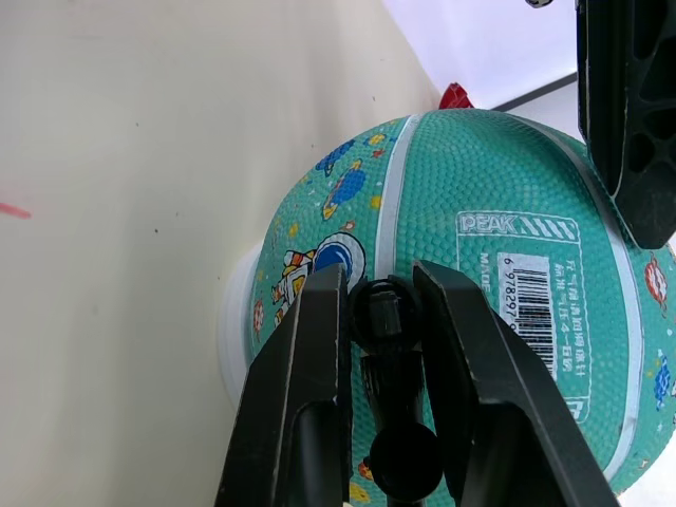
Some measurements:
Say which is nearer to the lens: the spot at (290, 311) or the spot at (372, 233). the spot at (290, 311)
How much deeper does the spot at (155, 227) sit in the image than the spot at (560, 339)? approximately 5.7 centimetres
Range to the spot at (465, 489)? approximately 6.5 centimetres
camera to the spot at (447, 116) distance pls approximately 13.8 centimetres
